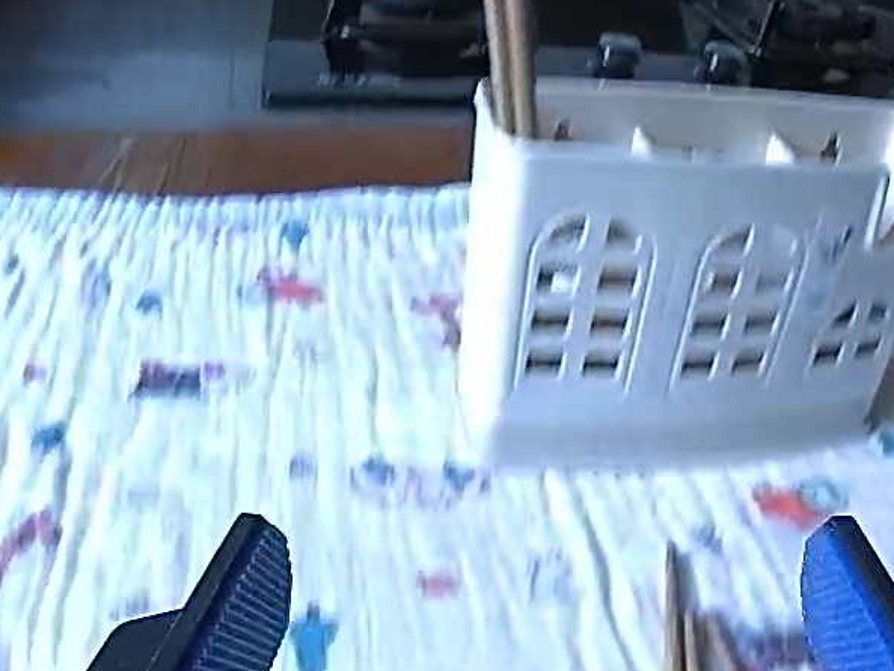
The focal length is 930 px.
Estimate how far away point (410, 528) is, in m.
0.340
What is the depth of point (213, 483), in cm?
34.6
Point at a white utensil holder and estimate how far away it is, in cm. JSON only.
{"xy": [674, 288], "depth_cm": 33.8}
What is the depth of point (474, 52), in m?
0.853
